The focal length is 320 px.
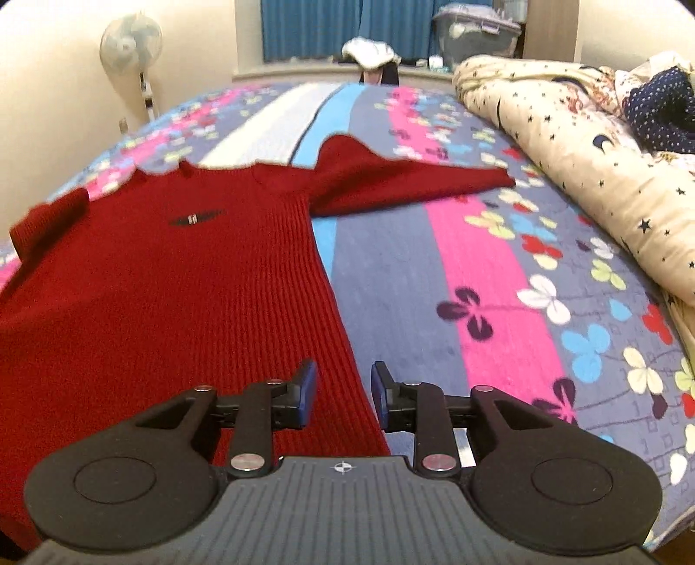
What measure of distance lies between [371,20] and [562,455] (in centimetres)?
270.4

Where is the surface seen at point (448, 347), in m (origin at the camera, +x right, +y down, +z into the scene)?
(0.089, 0.047, 0.263)

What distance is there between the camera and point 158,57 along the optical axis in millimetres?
1433

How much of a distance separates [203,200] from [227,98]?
100.9 centimetres

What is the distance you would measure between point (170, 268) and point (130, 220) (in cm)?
16.8

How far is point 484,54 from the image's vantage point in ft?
5.011

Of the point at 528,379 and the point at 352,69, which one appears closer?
the point at 528,379

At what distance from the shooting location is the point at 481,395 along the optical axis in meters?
0.085

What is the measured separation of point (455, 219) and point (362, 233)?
138 mm

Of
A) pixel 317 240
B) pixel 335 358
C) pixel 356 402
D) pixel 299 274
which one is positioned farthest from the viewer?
pixel 317 240

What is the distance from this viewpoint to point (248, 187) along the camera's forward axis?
0.446 m

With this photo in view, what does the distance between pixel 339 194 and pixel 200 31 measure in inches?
78.65

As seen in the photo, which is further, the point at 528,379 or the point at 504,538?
the point at 528,379

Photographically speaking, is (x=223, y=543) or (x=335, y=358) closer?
(x=223, y=543)

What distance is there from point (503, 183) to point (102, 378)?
0.641m

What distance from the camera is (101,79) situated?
1.233 meters

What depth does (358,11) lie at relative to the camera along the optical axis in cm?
176.0

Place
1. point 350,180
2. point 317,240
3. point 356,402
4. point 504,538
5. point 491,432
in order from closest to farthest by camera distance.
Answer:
point 504,538 < point 491,432 < point 356,402 < point 317,240 < point 350,180

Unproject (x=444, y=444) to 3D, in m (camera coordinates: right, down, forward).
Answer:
(0.022, 0.033, 0.063)

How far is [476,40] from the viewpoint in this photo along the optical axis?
1457mm

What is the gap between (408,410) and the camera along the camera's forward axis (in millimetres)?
89

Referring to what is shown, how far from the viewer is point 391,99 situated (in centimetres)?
106.0

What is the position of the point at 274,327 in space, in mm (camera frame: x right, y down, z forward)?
(-56, 28, 258)
